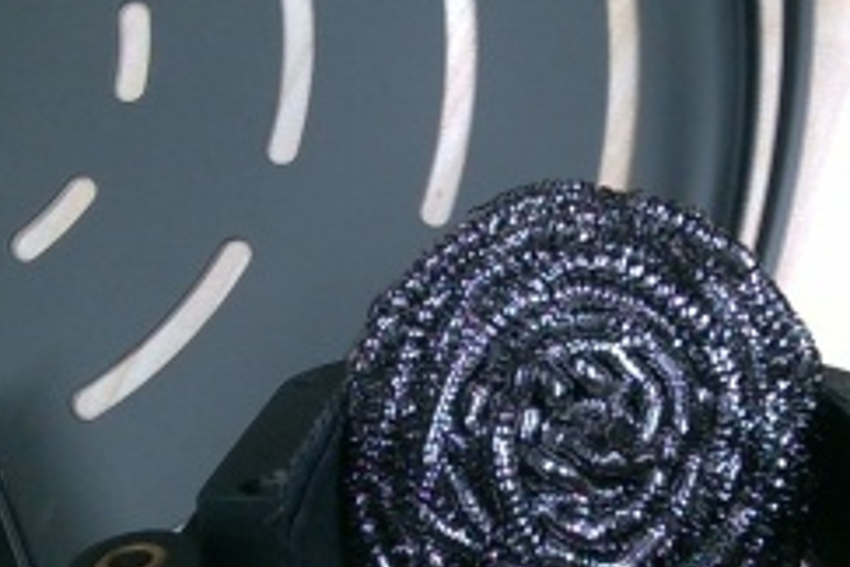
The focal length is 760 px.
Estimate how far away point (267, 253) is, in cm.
18.4
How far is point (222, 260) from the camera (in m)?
0.184
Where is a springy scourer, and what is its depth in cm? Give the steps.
Pixel: (585, 358)
Edges: (350, 417), (806, 457)
Size in the image = sqrt((806 - 350)**2 + (457 - 417)**2) = 458 px
True size ~ 5.3 cm
Depth = focal length * true size / size in the image = 760 * 5.3 / 458 = 8.8 cm
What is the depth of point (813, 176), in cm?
19.0
